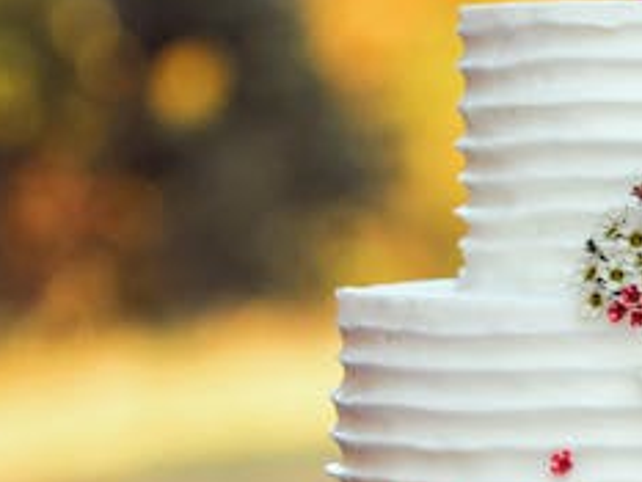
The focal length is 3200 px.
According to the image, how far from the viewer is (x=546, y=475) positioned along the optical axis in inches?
138

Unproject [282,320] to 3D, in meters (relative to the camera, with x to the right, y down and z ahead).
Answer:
(-0.19, 0.39, 15.73)

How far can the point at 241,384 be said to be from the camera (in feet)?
50.4

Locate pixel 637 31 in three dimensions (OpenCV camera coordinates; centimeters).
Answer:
(36, -24, 360)

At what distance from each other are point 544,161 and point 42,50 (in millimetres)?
12167

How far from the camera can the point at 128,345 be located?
1557cm

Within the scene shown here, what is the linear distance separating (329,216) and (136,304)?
1041 millimetres

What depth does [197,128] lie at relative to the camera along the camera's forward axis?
15799 mm

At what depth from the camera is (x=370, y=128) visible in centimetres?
1593

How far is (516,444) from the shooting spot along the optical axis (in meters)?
3.51

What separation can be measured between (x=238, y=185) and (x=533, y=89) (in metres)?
12.1

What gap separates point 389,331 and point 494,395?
0.16m

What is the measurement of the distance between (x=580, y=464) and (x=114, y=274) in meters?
12.3

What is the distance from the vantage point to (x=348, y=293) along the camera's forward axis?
3.72 metres

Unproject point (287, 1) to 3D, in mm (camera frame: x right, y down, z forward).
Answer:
(-163, -1186, 15831)

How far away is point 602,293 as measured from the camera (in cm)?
347

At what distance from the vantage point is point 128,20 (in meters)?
15.7

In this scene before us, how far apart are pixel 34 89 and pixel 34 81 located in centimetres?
4
